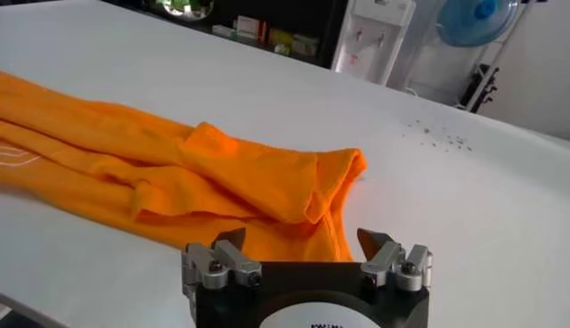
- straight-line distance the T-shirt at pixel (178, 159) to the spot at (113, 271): 11.7 cm
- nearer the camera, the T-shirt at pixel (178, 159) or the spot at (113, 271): The spot at (113, 271)
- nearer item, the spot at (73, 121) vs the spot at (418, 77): The spot at (73, 121)
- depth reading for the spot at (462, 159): 44.3 cm
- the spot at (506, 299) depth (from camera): 26.2 cm
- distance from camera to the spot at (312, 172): 29.9 cm
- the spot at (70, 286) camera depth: 20.6 cm
